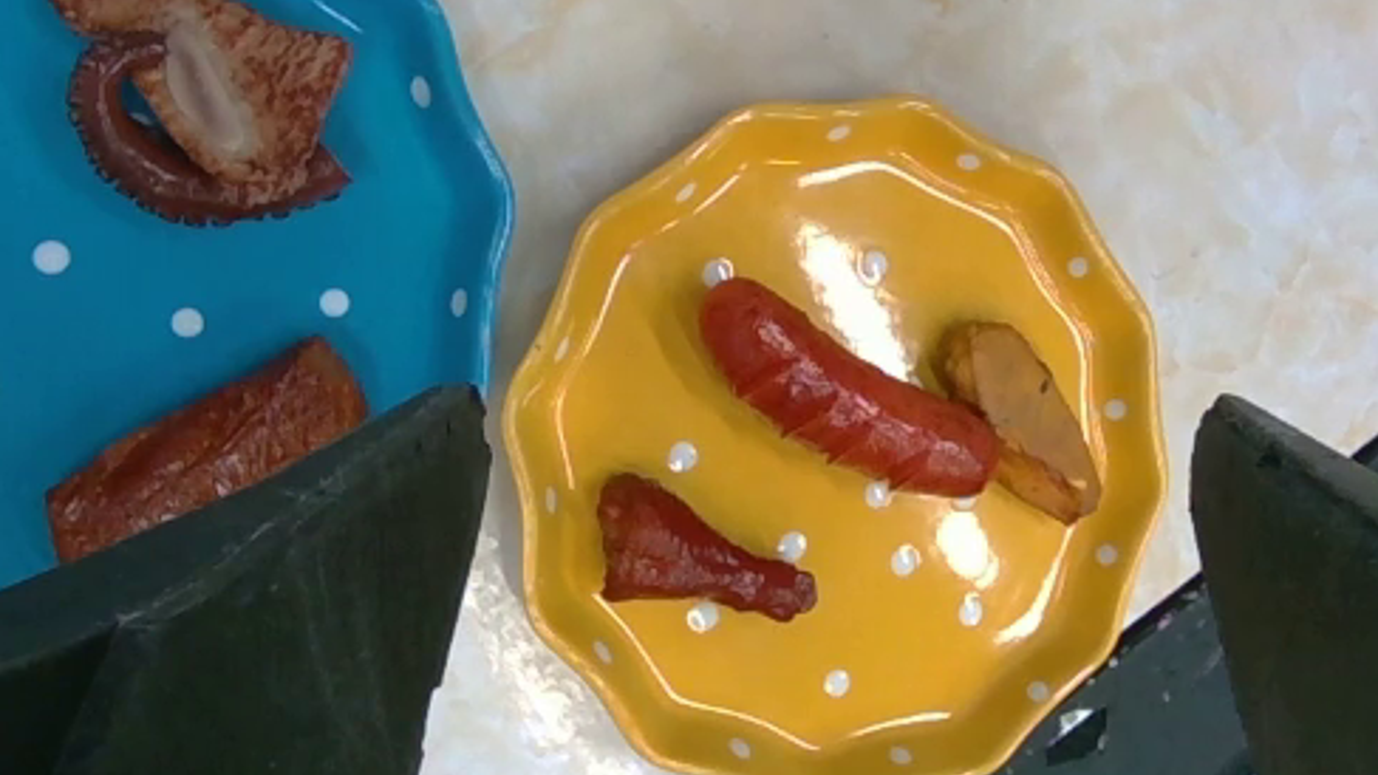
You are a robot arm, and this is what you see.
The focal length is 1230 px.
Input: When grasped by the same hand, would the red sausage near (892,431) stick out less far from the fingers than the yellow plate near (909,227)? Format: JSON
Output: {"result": "yes"}
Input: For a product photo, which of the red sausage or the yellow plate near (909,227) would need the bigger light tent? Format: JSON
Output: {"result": "the yellow plate"}
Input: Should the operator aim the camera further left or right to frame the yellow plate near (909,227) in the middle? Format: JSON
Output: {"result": "right"}
